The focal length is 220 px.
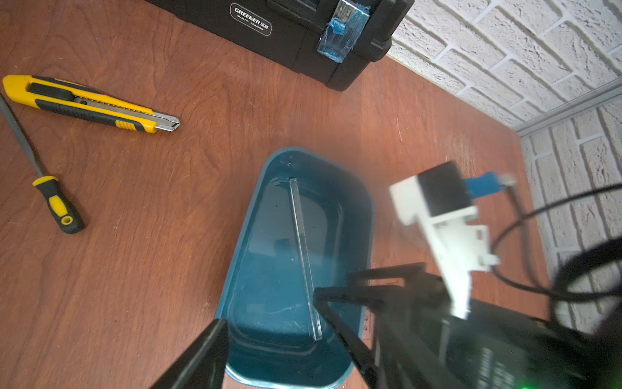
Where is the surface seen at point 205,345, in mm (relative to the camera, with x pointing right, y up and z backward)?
(-35, -47, -74)

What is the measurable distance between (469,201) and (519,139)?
0.813 meters

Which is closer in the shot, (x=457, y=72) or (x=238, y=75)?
(x=238, y=75)

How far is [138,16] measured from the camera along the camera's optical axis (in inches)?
12.45

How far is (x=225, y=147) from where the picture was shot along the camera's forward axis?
31.6 cm

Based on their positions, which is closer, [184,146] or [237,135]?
[184,146]

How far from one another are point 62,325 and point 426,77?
32.32 inches

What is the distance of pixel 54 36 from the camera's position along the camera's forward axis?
267mm

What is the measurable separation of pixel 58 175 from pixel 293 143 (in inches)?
11.19

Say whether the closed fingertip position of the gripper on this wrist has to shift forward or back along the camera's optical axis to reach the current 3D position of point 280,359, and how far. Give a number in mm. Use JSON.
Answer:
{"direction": "forward", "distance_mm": 161}

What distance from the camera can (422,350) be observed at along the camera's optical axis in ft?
0.230

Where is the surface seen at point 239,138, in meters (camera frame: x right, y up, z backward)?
(-0.102, 0.082, -0.327)

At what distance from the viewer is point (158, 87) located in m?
0.300

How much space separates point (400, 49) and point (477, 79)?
251mm

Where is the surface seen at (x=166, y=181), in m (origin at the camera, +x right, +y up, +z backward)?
(-0.178, 0.018, -0.275)

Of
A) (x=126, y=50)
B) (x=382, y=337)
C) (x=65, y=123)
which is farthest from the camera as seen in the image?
(x=126, y=50)

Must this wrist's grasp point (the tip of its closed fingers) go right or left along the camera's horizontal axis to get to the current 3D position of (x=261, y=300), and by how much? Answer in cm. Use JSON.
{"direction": "left", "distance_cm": 5.9}

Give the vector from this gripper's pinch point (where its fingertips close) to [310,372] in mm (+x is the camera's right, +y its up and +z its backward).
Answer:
(4, -133, -148)

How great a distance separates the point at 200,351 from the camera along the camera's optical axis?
71mm

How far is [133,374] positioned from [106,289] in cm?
8.7

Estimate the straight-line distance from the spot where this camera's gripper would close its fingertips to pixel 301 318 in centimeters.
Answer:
22.5

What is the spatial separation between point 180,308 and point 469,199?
30.0cm

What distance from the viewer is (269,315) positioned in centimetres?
28.2

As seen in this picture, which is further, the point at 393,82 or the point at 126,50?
the point at 393,82

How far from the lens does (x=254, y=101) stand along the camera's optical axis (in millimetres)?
352

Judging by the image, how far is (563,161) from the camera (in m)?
0.644

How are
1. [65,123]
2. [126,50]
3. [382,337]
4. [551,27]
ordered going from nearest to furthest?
[382,337] < [65,123] < [126,50] < [551,27]
